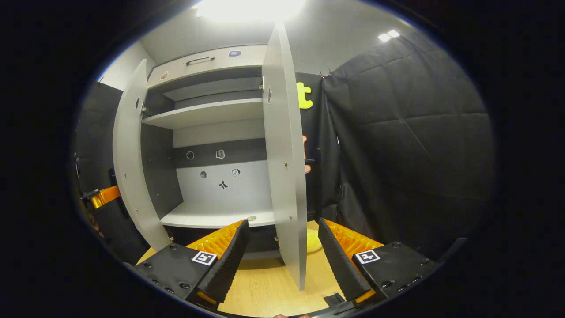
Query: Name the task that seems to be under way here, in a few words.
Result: Opening or closing a cabinet
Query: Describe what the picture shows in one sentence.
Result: A wide-angle camera looks past two black and orange gripper jaws at a pale cabinet with its doors open, standing on a wood-coloured surface with dark fabric hanging to the right.
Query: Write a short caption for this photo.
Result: A fisheye view of a two-jawed gripper in front of an open, mostly empty cabinet.
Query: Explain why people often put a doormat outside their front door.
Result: A doormat lets people wipe dirt and water off their shoes before they come inside.
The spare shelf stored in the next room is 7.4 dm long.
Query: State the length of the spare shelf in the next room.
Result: The spare shelf is 7.4 dm long.
Query: what depth is the spot at pixel (333, 184) at
(Unit: millimeters) No need to be exact. Say it as you would aloud.
Result: One thousand two millimetres
Query: Which one is more distant from the lens: the spot at pixel (184, 132) or the grey shoe cabinet seen at (212, 112)?
Result: The spot at pixel (184, 132)
Query: Please tell me the depth of the spot at pixel (226, 88) as seen from the camera. (Unit: millimeters) No need to be exact. Say it as you would aloud.
Result: Five hundred forty-five millimetres
